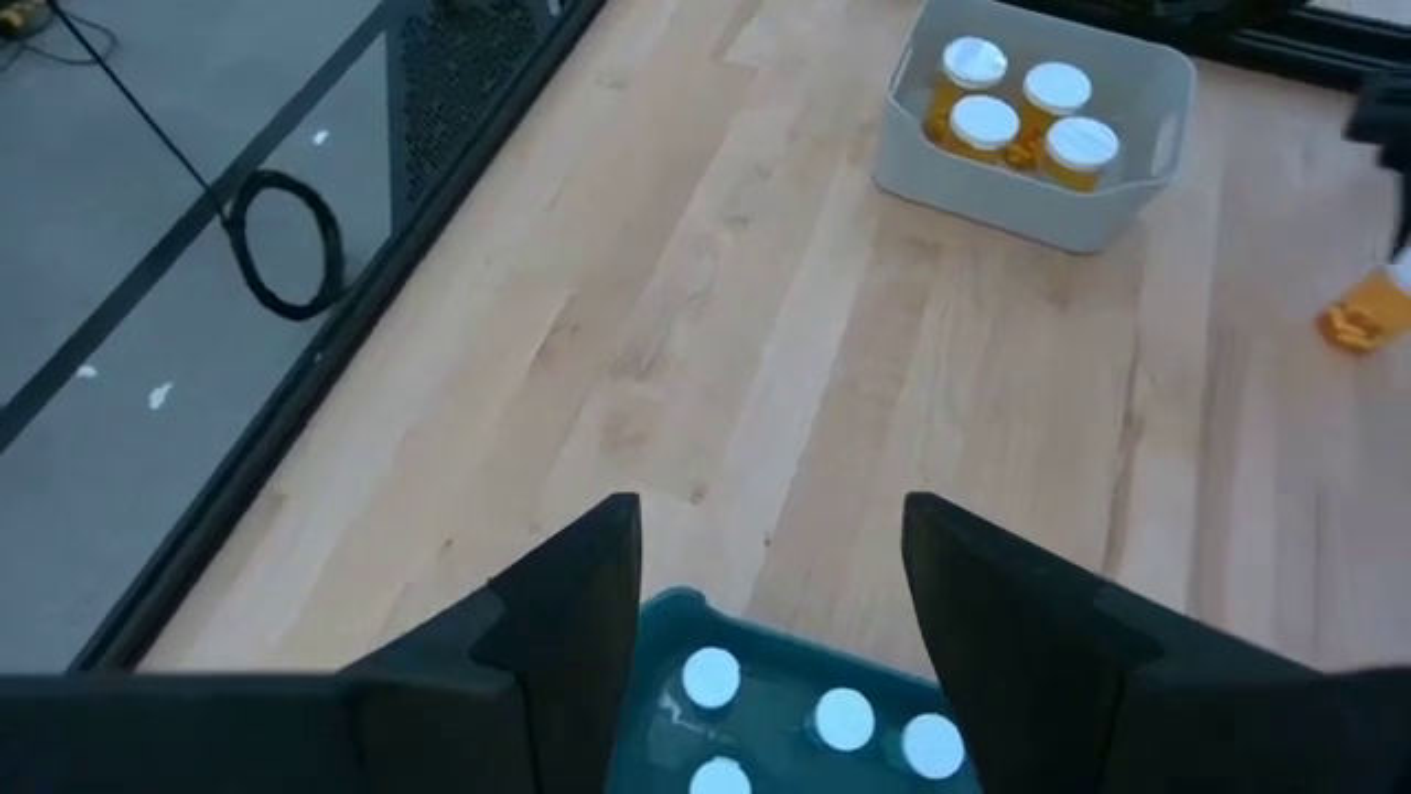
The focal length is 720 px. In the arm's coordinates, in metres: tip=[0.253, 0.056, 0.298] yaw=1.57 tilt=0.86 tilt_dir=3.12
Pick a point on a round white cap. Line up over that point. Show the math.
Round white cap: pixel (845, 724)
Going straight down, the gripper lands at: (722, 706)
Error right in the picture ≈ 0.055 m
Error up in the picture ≈ -0.007 m
Picture right, in the arm's axes = (cos(yaw), sin(yaw)) = (cos(1.57), sin(1.57)) = (0.001, 1.000)
Picture up, in the arm's axes = (-sin(yaw), cos(yaw)) = (-1.000, 0.001)
Move = error right * picture right + error up * picture up = 0.055 * (0.001, 1.000) + (-0.007) * (-1.000, 0.001) = (0.007, 0.055) m
Target = tip + move = (0.253, 0.056) + (0.007, 0.055) = (0.260, 0.111) m
Length of the move = sqrt(0.007^2 + 0.055^2) = 0.055 m
Lined up already (within 0.02 m)? 0.055 >= 0.02, so no
